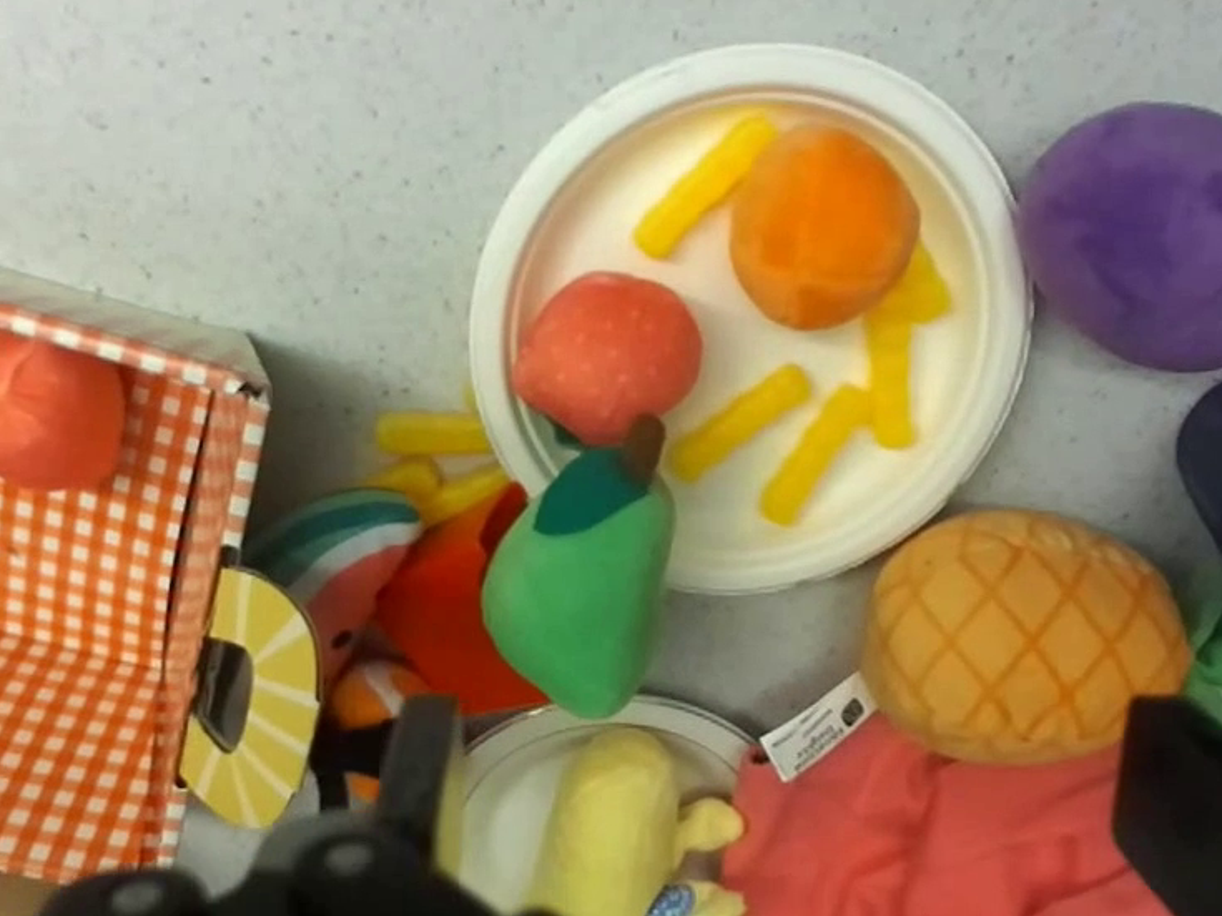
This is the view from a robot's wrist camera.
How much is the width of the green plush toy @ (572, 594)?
roughly 2.0 inches
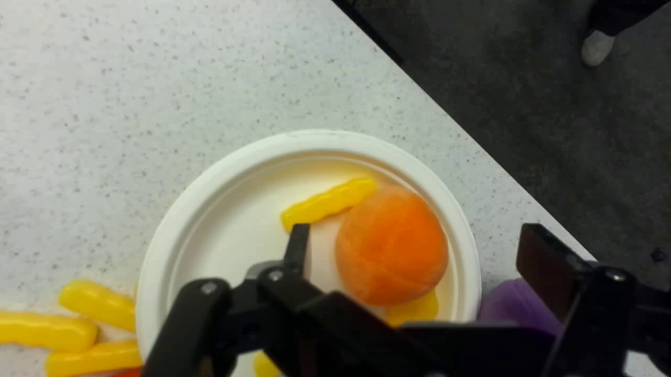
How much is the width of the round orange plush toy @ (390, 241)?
roughly 2.0 inches
